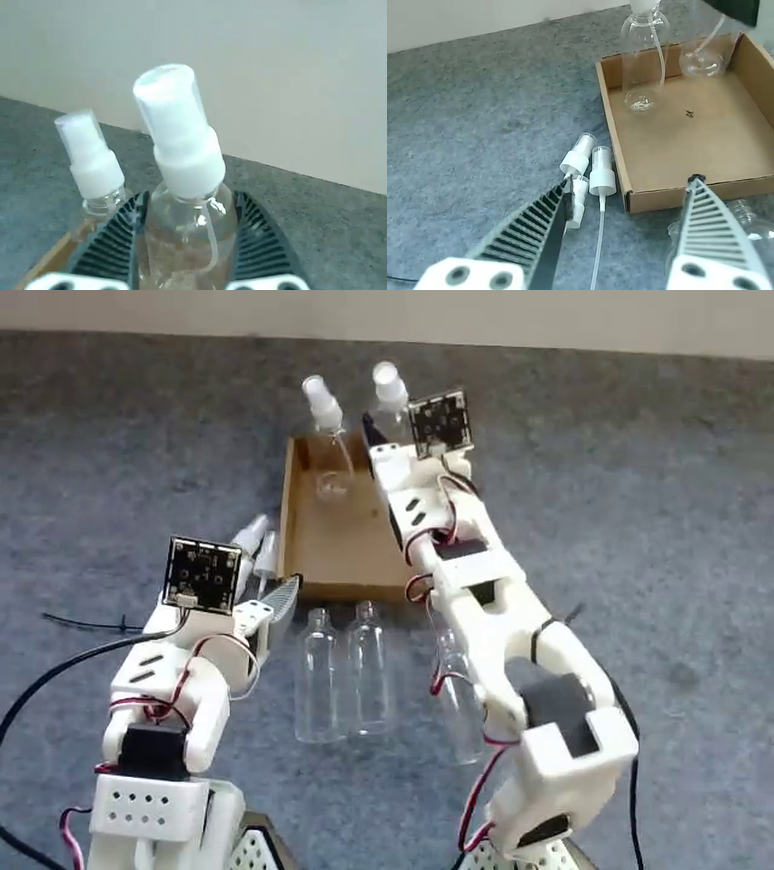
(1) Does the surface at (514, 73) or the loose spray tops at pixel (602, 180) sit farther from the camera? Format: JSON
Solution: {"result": "surface at (514, 73)"}
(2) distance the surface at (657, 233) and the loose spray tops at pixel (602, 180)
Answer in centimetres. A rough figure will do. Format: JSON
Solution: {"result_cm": 6}
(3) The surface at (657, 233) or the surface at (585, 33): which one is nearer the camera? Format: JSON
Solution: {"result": "surface at (657, 233)"}
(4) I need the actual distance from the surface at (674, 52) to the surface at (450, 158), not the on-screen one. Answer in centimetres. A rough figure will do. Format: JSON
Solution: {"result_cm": 26}
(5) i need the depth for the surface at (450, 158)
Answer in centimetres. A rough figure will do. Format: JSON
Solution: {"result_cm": 29}
